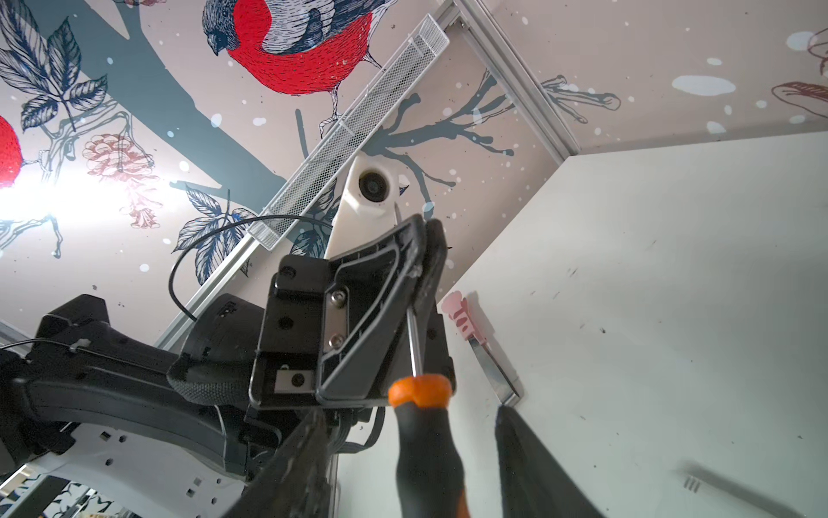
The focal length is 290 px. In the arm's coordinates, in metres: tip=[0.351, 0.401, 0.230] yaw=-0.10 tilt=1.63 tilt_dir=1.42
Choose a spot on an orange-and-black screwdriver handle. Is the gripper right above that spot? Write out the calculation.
Orange-and-black screwdriver handle: at (429, 466)
Going straight down, the gripper lands at: (409, 421)
Gap right in the image ≈ 0.009 m
Gap up in the image ≈ -0.018 m
Image right, in the arm's axes = (cos(yaw), sin(yaw)) = (cos(-0.10), sin(-0.10)) = (0.995, -0.100)
Image up, in the arm's axes = (-sin(yaw), cos(yaw)) = (0.100, 0.995)
Move = gap right * image right + gap up * image up = 0.009 * (0.995, -0.100) + (-0.018) * (0.100, 0.995) = (0.007, -0.019) m
Target = tip + move = (0.351, 0.401) + (0.007, -0.019) = (0.358, 0.382) m
Length of the move = sqrt(0.007^2 + (-0.019)^2) = 0.02025 m
Lined up (within 0.02 m)? 0.02025 >= 0.02, so no
